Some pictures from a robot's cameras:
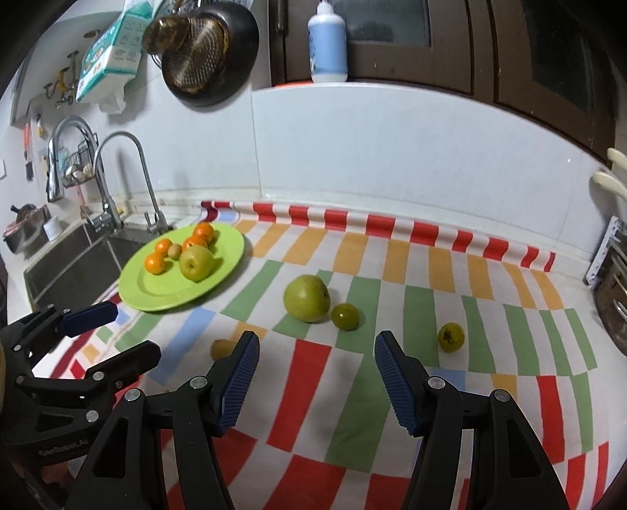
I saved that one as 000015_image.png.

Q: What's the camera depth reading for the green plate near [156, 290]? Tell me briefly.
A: About 12 inches from the camera.
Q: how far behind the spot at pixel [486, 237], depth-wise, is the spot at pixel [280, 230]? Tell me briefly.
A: By about 4 inches.
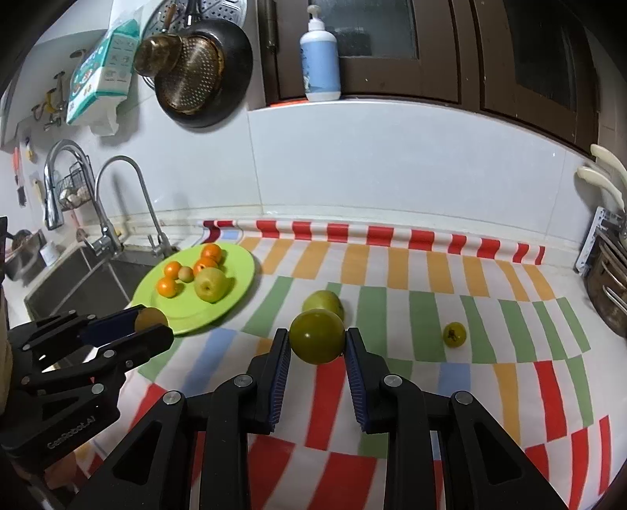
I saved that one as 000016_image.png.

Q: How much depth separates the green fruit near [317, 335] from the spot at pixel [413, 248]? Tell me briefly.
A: 12 inches.
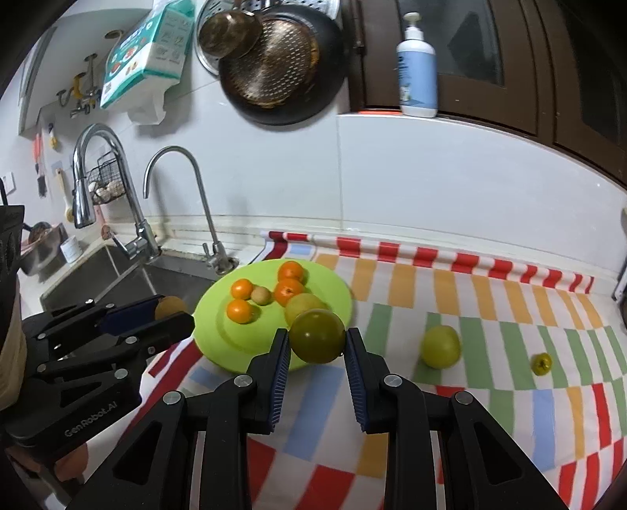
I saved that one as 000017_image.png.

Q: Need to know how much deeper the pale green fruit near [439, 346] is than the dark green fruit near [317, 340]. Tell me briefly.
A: My estimate is 4 inches.
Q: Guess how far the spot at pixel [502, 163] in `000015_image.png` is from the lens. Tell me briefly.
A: About 11 inches from the camera.
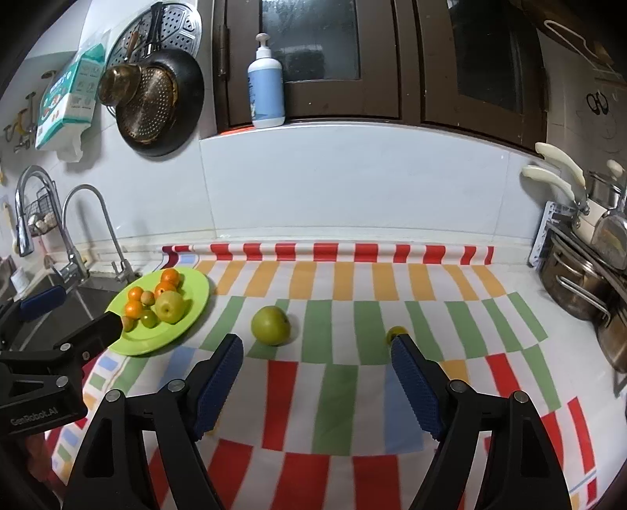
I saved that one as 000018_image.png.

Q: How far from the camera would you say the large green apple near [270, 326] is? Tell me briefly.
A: Its depth is about 11 inches.
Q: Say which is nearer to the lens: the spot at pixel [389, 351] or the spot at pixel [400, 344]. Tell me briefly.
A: The spot at pixel [400, 344], I think.
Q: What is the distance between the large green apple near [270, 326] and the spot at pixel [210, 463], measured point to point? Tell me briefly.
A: Roughly 7 inches.
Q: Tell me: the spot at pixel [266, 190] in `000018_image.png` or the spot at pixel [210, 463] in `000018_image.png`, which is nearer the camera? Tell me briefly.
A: I'd say the spot at pixel [210, 463] in `000018_image.png`.
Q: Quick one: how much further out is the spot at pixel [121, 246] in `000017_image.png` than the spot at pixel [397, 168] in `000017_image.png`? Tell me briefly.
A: About 4 inches.
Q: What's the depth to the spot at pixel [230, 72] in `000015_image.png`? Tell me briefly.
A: Somewhere near 11 inches.
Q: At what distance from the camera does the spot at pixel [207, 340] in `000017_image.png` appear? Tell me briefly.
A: 11 inches from the camera.
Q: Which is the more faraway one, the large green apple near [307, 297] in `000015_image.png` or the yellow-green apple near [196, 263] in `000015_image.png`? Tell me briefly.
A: It's the yellow-green apple.
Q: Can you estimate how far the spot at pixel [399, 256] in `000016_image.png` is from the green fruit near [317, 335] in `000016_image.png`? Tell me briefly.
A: 13 inches or so.
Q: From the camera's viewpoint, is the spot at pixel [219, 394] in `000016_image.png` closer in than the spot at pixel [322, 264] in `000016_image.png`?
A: Yes
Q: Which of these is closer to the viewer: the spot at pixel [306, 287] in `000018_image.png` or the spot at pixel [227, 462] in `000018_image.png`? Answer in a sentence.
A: It looks like the spot at pixel [227, 462] in `000018_image.png` is nearer.
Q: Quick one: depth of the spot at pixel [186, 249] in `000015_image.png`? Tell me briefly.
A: I'd say 11 inches.
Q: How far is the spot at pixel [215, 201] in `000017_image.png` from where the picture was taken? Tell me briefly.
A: I'd say 20 inches.
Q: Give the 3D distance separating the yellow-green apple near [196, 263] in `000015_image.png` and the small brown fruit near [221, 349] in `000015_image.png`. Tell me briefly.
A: About 5 inches, straight-line.
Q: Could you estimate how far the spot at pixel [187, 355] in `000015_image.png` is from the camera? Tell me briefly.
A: Approximately 9 inches.
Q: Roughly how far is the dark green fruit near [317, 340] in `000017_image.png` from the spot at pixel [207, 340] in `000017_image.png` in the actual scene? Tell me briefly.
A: Around 9 inches.
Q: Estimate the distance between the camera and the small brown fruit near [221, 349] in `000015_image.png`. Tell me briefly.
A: About 8 inches from the camera.
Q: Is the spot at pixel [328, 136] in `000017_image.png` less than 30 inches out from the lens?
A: Yes
